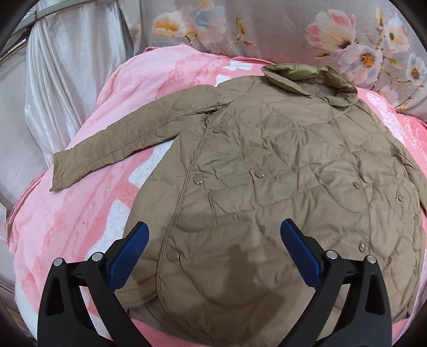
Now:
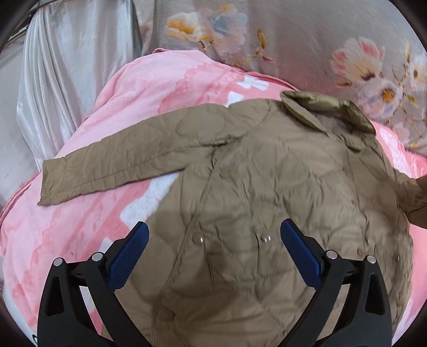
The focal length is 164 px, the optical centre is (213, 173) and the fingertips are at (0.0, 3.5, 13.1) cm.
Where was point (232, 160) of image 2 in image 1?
[222, 119]
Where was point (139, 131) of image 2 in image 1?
[141, 114]
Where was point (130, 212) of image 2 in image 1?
[138, 174]
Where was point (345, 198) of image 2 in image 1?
[332, 141]
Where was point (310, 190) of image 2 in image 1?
[294, 134]
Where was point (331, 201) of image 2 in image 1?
[316, 141]
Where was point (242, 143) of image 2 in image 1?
[229, 106]
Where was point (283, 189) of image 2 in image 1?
[269, 135]
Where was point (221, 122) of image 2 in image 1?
[211, 95]
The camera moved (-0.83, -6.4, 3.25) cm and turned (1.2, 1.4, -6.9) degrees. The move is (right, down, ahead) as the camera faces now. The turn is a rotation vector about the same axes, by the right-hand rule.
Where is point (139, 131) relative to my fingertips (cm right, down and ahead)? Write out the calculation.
Same point in image 1: (141, 114)
Lens distortion: too large to triangulate
Depth ≈ 29.8 cm
Right of the camera ≈ -14.7 cm
Down from the camera ≈ -8.2 cm
From the fingertips = (right, down, depth) - fingertips = (-14.7, -8.2, 29.8) - (0.0, 3.5, 13.1) = (-14.7, -11.7, 16.7) cm
Between the fingers? no
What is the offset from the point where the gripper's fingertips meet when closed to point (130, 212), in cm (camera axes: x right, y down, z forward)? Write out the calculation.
Same point in image 1: (138, 174)
Lens distortion: too large to triangulate
Depth ≈ 21.0 cm
Right of the camera ≈ -11.9 cm
Down from the camera ≈ 5.7 cm
From the fingertips = (right, down, depth) - fingertips = (-11.9, 5.7, 21.0) - (0.0, 3.5, 13.1) = (-11.9, 2.2, 7.9) cm
Between the fingers? no
